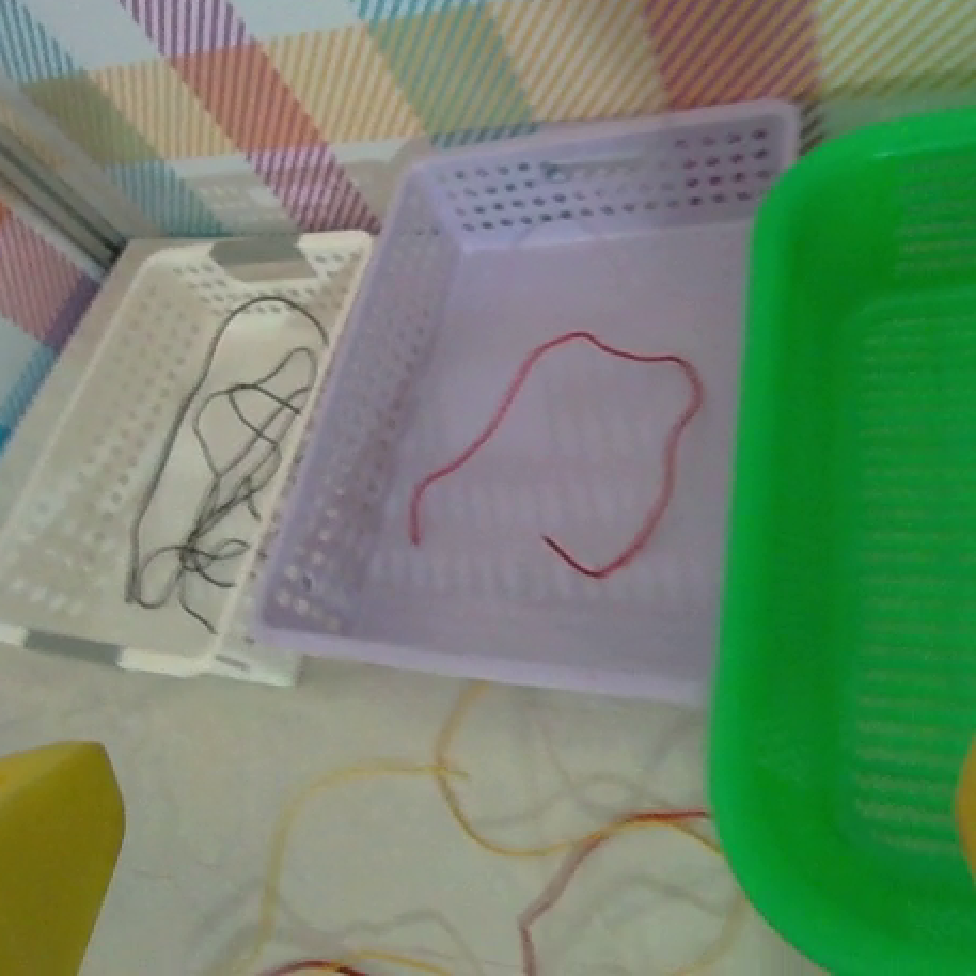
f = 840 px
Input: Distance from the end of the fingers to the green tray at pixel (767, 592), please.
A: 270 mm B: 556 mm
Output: A
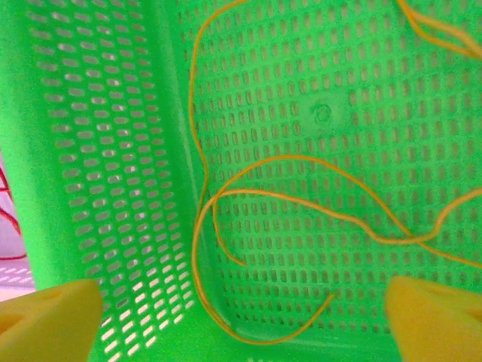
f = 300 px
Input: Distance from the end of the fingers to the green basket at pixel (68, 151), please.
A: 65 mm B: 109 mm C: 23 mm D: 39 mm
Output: B
